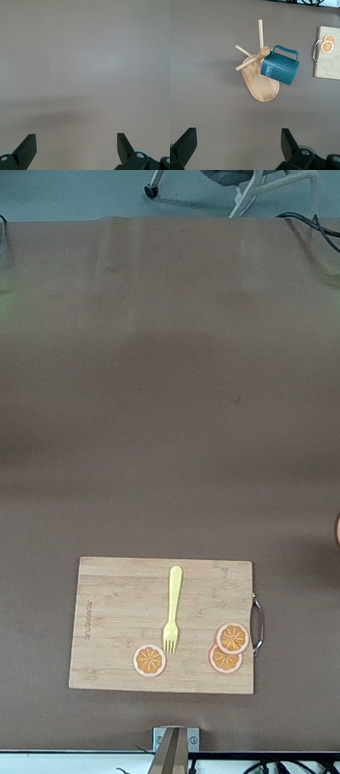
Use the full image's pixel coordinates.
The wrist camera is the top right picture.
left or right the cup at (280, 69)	right
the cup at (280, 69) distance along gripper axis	25 cm
